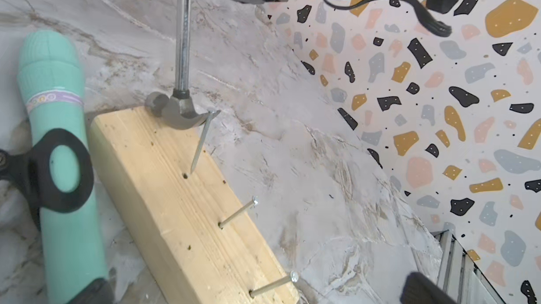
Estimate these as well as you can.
From the end effector fingertips to the nail seen at [201, 141] it is 15.4 centimetres.
I need to move sideways to line up with the wooden block seen at [169, 214], and the move is 6.5 centimetres left.
From the hand camera's perspective, the hammer seen at [182, 46] is offset from the gripper centerline by 3.7 centimetres up.
